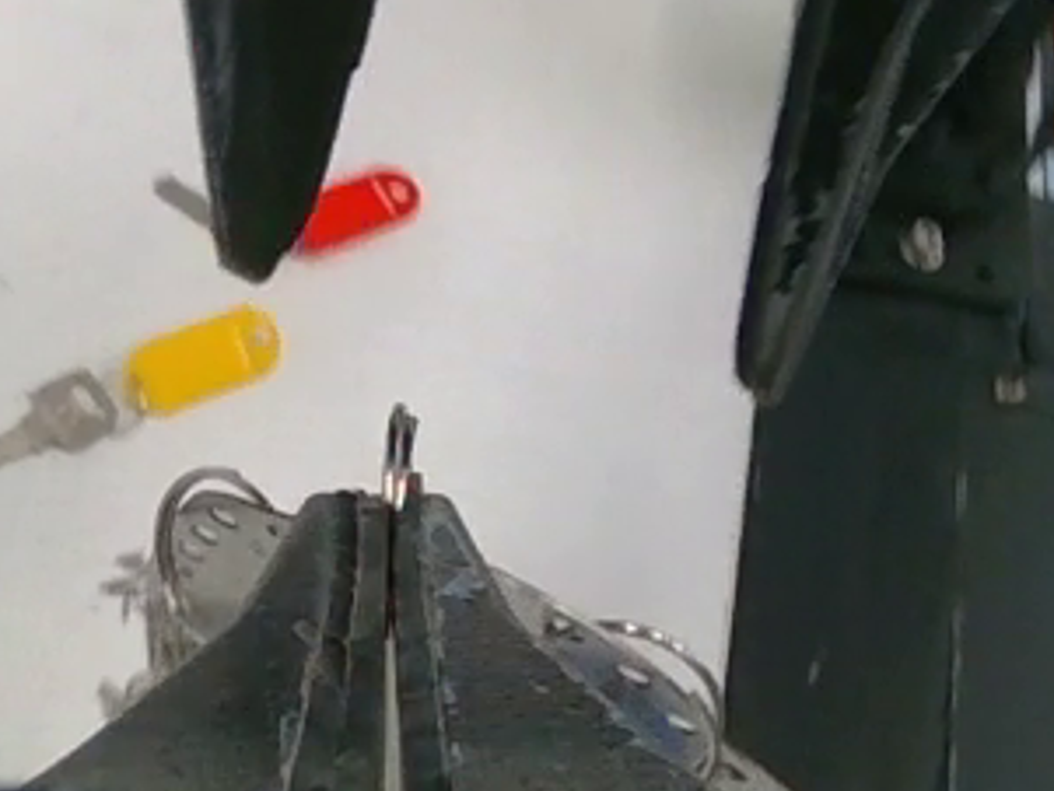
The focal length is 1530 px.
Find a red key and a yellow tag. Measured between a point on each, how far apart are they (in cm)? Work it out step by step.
Red key: pixel (372, 201), depth ≈ 46.7 cm
Yellow tag: pixel (197, 362), depth ≈ 43.2 cm
Gap across the image ≈ 6.9 cm
Depth gap = 46.7 − 43.2 = 3.5 cm
Distance = √(gap across the image² + depth gap²) = √(6.9² + 3.5²) = 7.7 cm
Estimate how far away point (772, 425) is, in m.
0.438
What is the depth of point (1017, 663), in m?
0.402
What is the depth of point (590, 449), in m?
0.430
